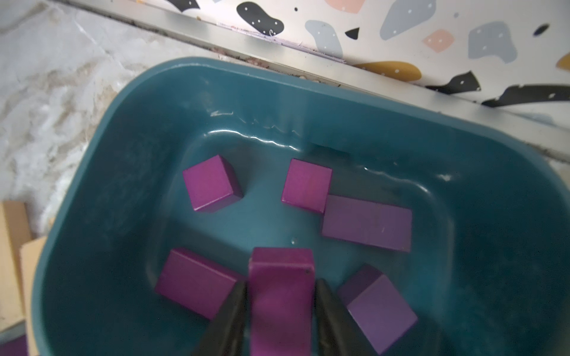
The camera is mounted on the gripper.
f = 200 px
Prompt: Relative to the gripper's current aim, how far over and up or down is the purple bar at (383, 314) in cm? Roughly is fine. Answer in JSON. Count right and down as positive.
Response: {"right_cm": 6, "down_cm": 3}

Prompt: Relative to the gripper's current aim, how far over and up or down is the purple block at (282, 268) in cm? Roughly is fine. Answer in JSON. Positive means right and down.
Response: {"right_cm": 0, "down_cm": -2}

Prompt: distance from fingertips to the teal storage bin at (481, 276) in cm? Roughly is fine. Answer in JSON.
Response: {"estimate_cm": 13}

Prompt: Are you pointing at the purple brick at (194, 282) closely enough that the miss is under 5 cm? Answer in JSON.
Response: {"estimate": false}

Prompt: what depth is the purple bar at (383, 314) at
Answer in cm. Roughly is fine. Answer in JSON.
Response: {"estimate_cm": 12}

